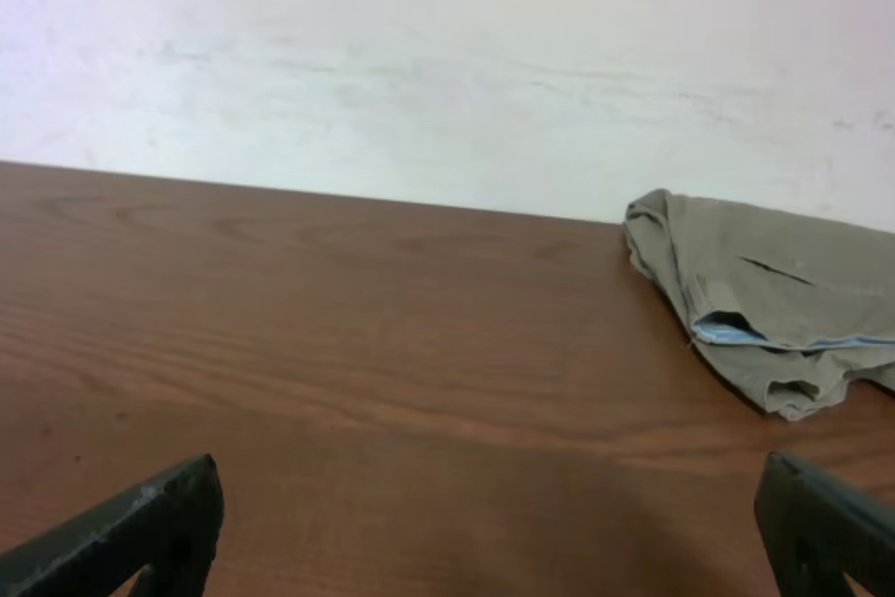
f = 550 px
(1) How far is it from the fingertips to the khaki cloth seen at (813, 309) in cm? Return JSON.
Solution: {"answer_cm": 43}
